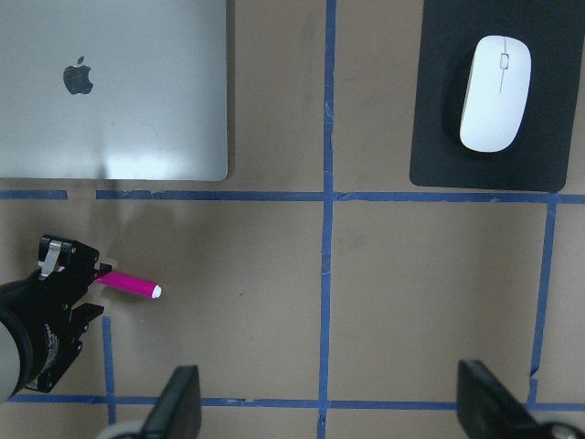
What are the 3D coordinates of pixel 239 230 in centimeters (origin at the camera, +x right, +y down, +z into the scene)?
(-5.9, 1.2, 46.1)

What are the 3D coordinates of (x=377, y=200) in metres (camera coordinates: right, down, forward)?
(0.088, -0.020, 0.453)

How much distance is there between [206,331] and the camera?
48.0 cm

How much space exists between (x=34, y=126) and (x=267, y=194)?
0.252m

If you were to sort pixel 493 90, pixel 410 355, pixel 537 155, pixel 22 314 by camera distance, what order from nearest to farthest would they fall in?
1. pixel 22 314
2. pixel 493 90
3. pixel 537 155
4. pixel 410 355

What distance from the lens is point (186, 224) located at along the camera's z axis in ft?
1.514

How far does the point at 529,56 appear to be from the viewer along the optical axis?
1.344 feet

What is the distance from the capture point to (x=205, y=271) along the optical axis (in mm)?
469

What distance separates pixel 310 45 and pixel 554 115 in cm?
26.1

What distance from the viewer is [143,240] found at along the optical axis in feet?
1.527

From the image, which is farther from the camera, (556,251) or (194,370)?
(556,251)

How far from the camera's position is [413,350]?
479 millimetres

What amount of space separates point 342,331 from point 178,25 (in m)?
0.365

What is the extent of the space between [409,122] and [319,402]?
0.329 metres

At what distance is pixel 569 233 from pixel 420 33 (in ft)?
0.868

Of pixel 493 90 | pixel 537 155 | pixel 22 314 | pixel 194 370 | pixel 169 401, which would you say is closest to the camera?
pixel 169 401

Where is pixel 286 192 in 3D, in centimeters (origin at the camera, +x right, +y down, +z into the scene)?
(-0.8, -2.9, 45.3)

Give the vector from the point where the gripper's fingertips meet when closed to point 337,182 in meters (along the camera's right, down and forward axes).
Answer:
(0.034, -0.097, 0.290)

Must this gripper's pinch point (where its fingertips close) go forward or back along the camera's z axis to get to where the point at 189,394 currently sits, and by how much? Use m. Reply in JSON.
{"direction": "back", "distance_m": 0.027}

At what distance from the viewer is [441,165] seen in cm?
44.5

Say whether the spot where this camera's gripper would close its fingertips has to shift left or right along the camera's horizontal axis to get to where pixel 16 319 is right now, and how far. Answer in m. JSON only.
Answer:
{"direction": "left", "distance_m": 0.210}

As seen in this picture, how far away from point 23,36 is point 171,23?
15.2 centimetres

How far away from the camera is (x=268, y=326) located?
1.567ft

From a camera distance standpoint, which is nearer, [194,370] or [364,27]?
[194,370]

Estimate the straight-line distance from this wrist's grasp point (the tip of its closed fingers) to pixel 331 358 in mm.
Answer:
338

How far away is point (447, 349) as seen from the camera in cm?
47.8

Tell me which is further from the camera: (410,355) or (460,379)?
(410,355)
